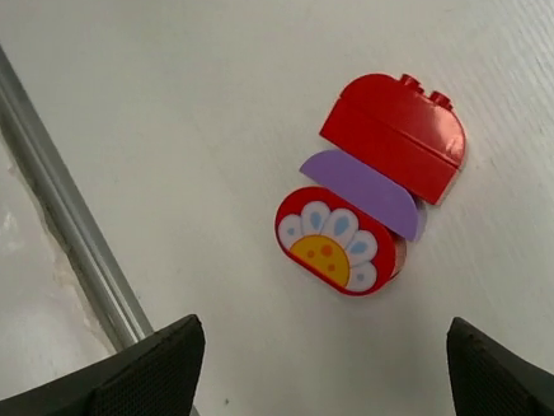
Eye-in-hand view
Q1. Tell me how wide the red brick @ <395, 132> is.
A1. 4 centimeters

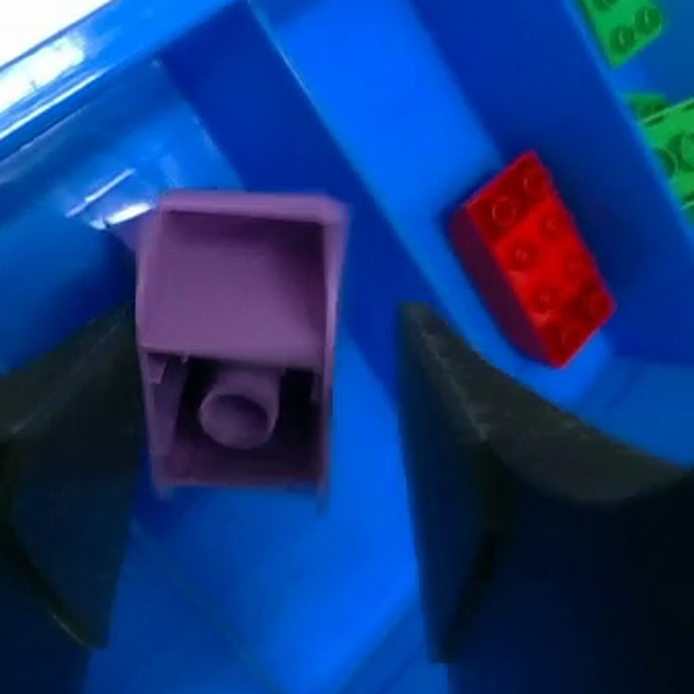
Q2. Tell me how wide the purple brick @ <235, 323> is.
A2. 3 centimeters

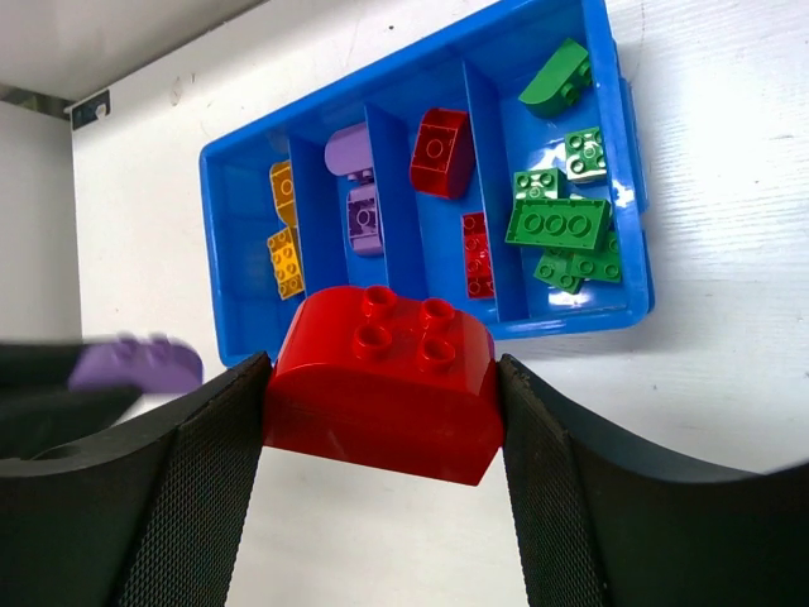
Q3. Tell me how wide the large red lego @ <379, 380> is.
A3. 6 centimeters

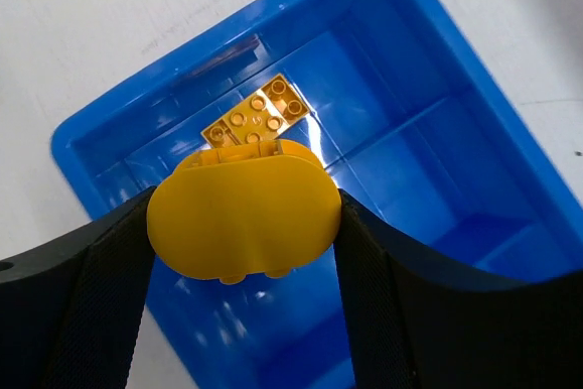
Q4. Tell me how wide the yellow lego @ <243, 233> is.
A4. 6 centimeters

